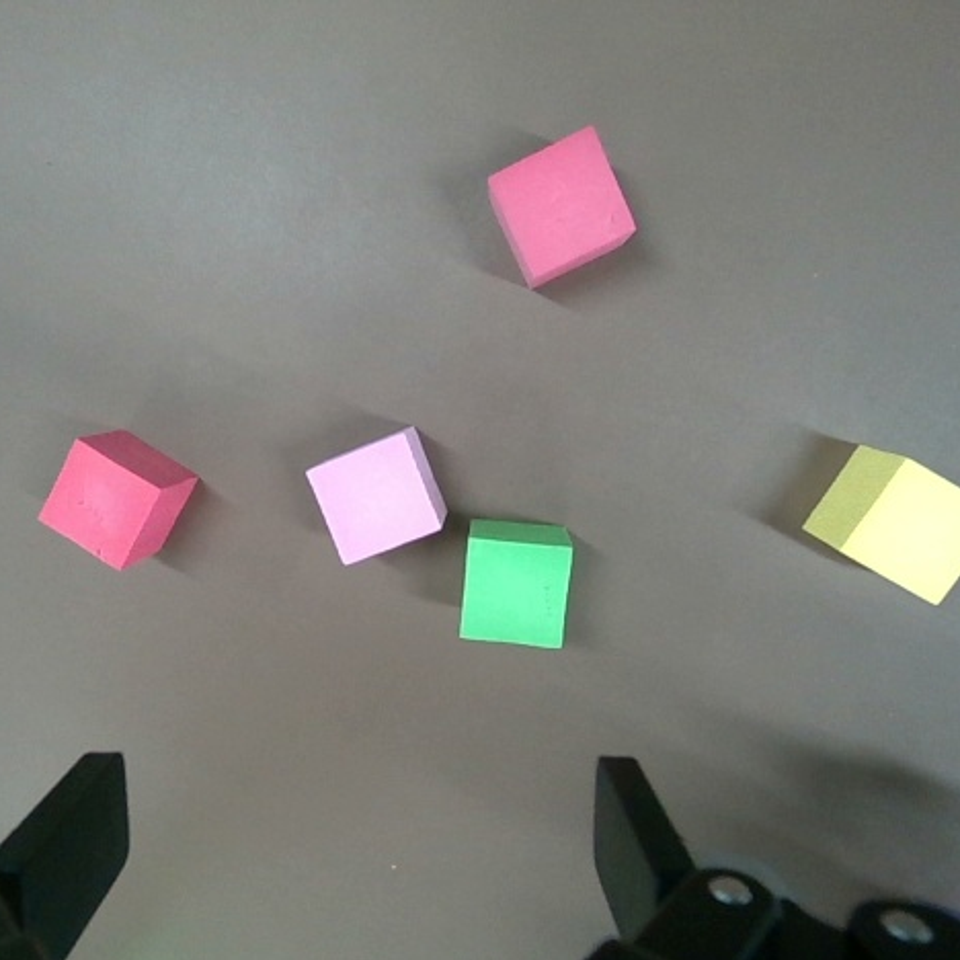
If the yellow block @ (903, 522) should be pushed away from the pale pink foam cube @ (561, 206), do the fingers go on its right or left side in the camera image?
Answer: left
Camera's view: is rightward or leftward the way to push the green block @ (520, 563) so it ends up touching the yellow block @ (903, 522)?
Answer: rightward
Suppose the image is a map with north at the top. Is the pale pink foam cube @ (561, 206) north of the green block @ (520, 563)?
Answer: yes
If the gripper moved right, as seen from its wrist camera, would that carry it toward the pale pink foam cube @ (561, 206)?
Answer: yes
